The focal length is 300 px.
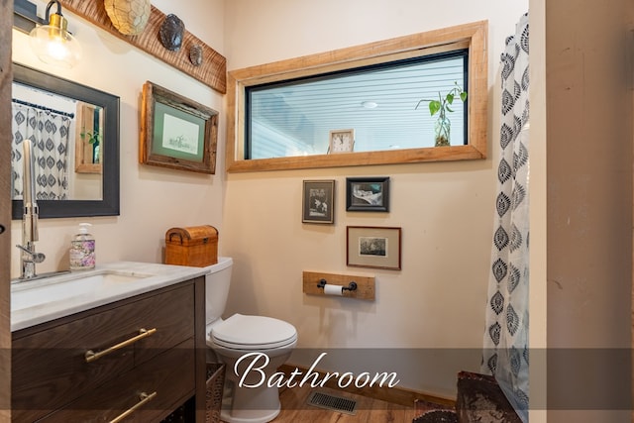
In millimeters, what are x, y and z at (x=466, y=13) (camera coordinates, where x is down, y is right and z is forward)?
(-1037, 781, 1588)

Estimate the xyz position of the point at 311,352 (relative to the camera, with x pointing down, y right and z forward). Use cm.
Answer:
(89, -3, 192)

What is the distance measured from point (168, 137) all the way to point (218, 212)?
1.98 feet

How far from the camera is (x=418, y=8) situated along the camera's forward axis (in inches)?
66.3

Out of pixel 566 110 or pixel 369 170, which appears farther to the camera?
pixel 369 170

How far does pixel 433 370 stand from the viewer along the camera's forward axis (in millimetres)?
1666

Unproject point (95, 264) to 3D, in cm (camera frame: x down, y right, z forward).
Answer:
(23, -95, 131)

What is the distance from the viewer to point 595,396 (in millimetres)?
524

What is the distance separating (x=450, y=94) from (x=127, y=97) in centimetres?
167

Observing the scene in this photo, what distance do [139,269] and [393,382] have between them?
147 centimetres

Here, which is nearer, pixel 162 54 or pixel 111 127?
pixel 111 127

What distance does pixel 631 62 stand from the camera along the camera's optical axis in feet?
1.64

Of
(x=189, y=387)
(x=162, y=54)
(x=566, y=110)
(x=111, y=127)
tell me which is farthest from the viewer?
(x=162, y=54)

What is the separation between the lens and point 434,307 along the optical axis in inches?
65.1

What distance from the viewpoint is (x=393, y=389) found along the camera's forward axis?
5.66 ft

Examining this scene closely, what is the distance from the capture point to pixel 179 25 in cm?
168

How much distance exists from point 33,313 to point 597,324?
1153mm

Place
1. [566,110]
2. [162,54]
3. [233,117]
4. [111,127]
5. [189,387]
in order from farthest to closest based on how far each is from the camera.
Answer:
[233,117] > [162,54] > [111,127] > [189,387] > [566,110]

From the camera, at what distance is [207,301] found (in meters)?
1.63

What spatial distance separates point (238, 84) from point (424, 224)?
61.6 inches

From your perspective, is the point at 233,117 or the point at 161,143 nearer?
the point at 161,143

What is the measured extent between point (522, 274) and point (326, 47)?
163cm

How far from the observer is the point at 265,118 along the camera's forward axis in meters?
2.19
